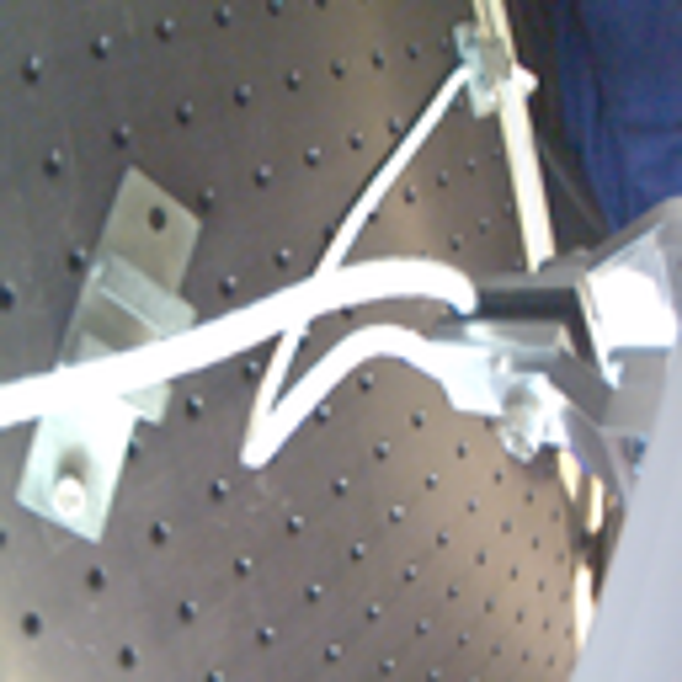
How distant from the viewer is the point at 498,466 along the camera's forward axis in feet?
1.00

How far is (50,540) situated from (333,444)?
117mm

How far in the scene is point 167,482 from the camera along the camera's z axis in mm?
189

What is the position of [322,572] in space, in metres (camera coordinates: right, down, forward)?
(-0.006, 0.074, 0.229)

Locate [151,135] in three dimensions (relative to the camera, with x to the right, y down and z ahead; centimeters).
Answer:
(-6.5, -5.4, 18.6)

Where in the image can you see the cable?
(189, 348)

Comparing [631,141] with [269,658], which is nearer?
[269,658]

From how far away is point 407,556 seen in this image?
0.854 feet

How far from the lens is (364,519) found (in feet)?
0.80

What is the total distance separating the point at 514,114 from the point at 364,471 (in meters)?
0.19

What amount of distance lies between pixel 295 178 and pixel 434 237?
82 mm

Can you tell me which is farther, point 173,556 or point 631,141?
point 631,141

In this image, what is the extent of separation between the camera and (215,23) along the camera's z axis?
0.656 feet

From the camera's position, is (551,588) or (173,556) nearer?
(173,556)

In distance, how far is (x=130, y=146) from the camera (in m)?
0.18

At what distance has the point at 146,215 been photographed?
182 millimetres

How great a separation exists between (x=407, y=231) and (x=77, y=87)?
15.4 cm

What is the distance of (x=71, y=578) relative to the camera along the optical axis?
0.547 feet
